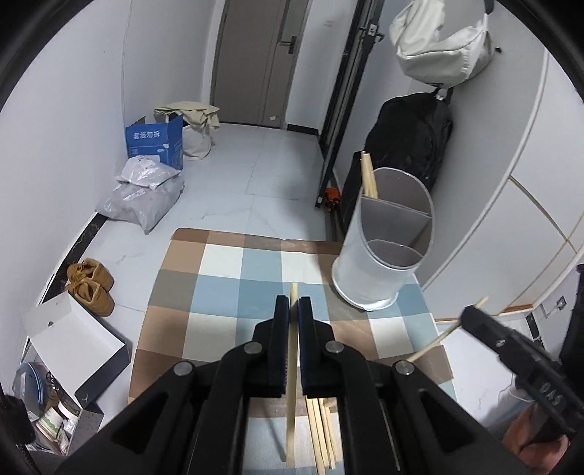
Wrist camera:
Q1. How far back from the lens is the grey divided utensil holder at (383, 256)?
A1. Looks like 25.4 cm.

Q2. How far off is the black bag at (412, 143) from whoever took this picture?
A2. 39.5 cm or so.

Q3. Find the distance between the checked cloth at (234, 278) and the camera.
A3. About 31.0 cm.

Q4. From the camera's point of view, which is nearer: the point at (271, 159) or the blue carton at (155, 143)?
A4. Closer: the blue carton at (155, 143)

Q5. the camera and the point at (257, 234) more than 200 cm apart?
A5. no

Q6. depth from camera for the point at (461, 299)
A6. I'd say 57.2 cm.

